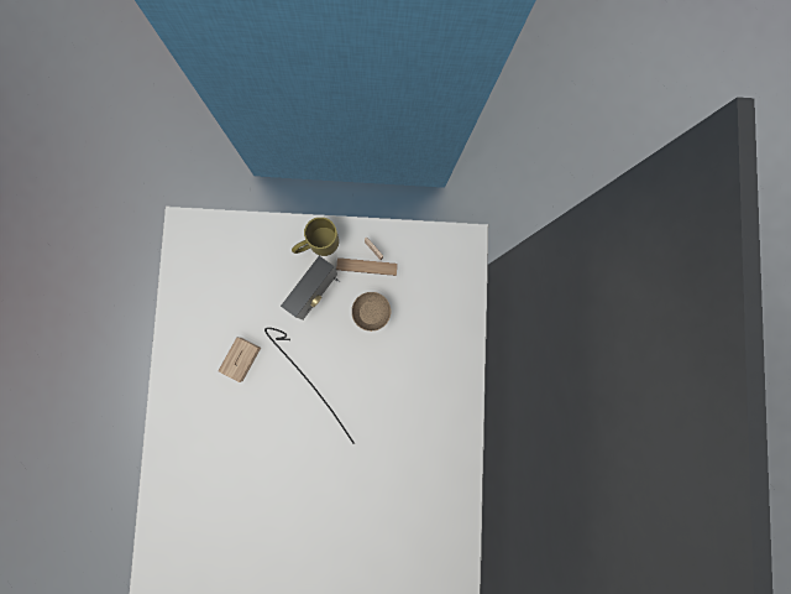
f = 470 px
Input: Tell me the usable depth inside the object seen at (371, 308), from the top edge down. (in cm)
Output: 3.7
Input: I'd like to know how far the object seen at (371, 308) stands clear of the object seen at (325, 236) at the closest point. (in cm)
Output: 11.3
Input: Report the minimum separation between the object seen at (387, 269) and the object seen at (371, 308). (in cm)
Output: 4.7
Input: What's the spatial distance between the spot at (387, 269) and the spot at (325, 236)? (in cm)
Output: 15.2
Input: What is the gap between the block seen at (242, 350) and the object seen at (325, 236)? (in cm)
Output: 20.6
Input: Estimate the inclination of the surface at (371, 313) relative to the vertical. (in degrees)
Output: 90
